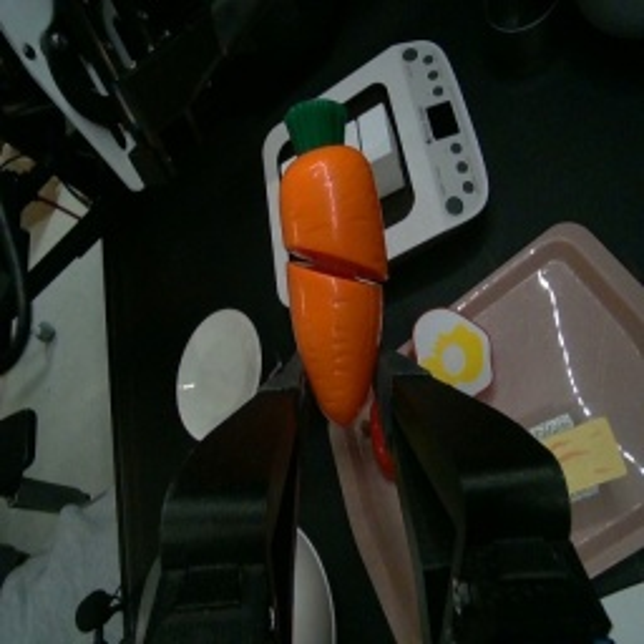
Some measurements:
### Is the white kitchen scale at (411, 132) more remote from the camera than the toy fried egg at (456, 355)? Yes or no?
yes

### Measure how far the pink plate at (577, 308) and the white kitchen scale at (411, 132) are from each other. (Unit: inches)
6.0 inches

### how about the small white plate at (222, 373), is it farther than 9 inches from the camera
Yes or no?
yes

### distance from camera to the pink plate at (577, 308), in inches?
10.3 inches

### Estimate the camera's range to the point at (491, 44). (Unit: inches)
12.6 inches

